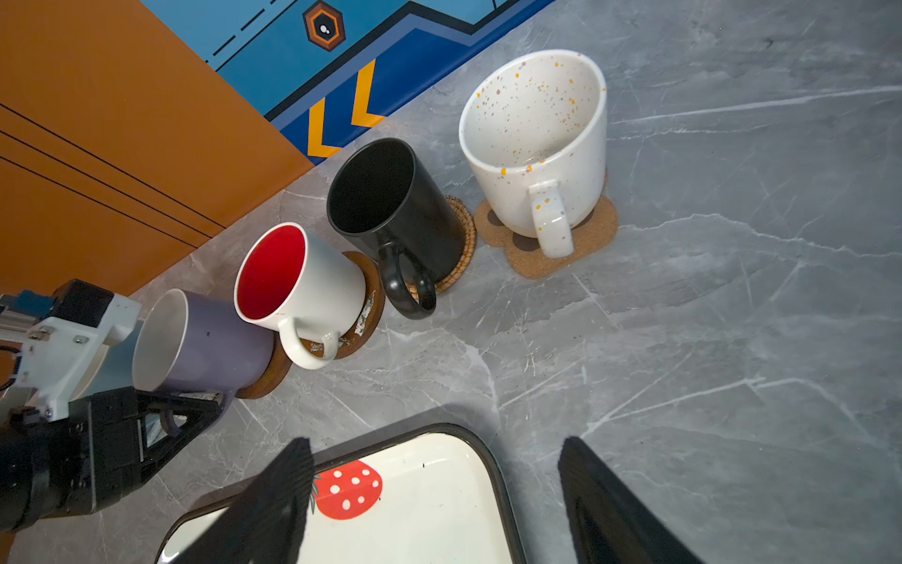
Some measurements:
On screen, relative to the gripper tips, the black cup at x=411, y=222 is higher.
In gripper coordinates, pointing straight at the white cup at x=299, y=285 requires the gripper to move down.
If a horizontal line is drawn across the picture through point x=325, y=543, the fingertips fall above it.
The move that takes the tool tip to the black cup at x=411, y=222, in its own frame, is 1.8 cm left, 1.6 cm up and 15.5 cm forward.
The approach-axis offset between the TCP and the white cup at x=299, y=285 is 15.3 cm.
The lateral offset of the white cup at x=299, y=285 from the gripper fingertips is 10.6 cm left.
